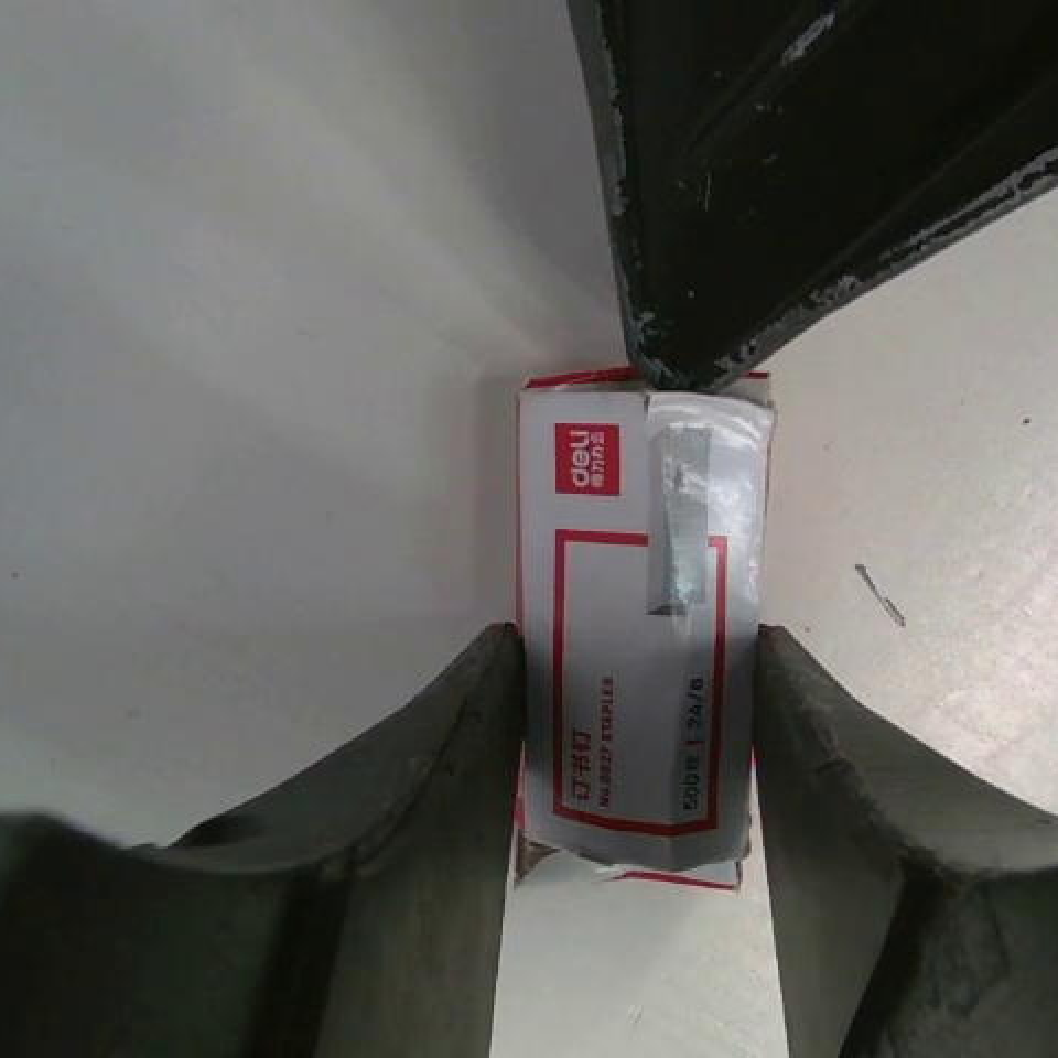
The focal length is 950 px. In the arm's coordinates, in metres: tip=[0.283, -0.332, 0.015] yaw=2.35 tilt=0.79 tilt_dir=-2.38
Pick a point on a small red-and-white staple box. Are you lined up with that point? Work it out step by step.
Small red-and-white staple box: at (618, 664)
Where the gripper would land if lowered vertically: (638, 647)
Gap right in the image ≈ -0.003 m
Gap up in the image ≈ 0.001 m
Image right, in the arm's axes = (cos(yaw), sin(yaw)) = (cos(2.35), sin(2.35)) = (-0.703, 0.711)
Image up, in the arm's axes = (-sin(yaw), cos(yaw)) = (-0.711, -0.703)
Move = gap right × image right + gap up × image up = -0.003 × (-0.703, 0.711) + 0.001 × (-0.711, -0.703) = (0.001, -0.003) m
Goal = tip + move = (0.283, -0.332) + (0.001, -0.003) = (0.284, -0.335) m
Length of the move = √(0.001² + (-0.003)²) = 0.003 m
Lined up (within 0.02 m)? 0.003 < 0.02, so yes
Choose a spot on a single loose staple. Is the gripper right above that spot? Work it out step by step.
Single loose staple: at (878, 591)
Where the gripper would land if lowered vertically: (638, 647)
Gap right in the image ≈ 0.039 m
Gap up in the image ≈ 0.008 m
Image right, in the arm's axes = (cos(yaw), sin(yaw)) = (cos(2.35), sin(2.35)) = (-0.703, 0.711)
Image up, in the arm's axes = (-sin(yaw), cos(yaw)) = (-0.711, -0.703)
Move = gap right × image right + gap up × image up = 0.039 × (-0.703, 0.711) + 0.008 × (-0.711, -0.703) = (-0.033, 0.022) m
Goal = tip + move = (0.283, -0.332) + (-0.033, 0.022) = (0.250, -0.310) m
Length of the move = √((-0.033)² + 0.022²) = 0.040 m
Lined up (within 0.02 m)? 0.040 ≥ 0.02, so no
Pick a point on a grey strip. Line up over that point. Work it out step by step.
Grey strip: at (693, 523)
Where the gripper would land if lowered vertically: (638, 647)
Gap right in the image ≈ 0.008 m
Gap up in the image ≈ 0.021 m
Image right, in the arm's axes = (cos(yaw), sin(yaw)) = (cos(2.35), sin(2.35)) = (-0.703, 0.711)
Image up, in the arm's axes = (-sin(yaw), cos(yaw)) = (-0.711, -0.703)
Move = gap right × image right + gap up × image up = 0.008 × (-0.703, 0.711) + 0.021 × (-0.711, -0.703) = (-0.021, -0.009) m
Goal = tip + move = (0.283, -0.332) + (-0.021, -0.009) = (0.262, -0.341) m
Length of the move = √((-0.021)² + (-0.009)²) = 0.023 m
Lined up to begin with (within 0.02 m)? 0.023 ≥ 0.02, so no
